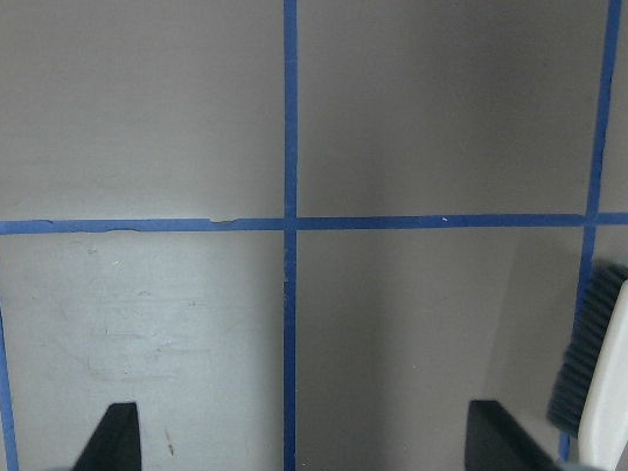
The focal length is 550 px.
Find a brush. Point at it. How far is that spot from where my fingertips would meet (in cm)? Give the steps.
Where the fingertips would meet: pixel (303, 411), depth ≈ 15.9 cm
Brush: pixel (587, 408), depth ≈ 41.8 cm
Forward = object depth - fingertip depth = 41.8 - 15.9 = 25.9 cm
Right of the fingertips ≈ 23.7 cm
Down from the fingertips ≈ 6.1 cm
Distance = sqrt(forward^2 + right^2 + down^2) = sqrt(25.9^2 + 23.7^2 + 6.1^2) = 35.6 cm
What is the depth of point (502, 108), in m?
0.416
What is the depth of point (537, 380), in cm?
46.0
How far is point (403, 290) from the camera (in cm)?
44.4
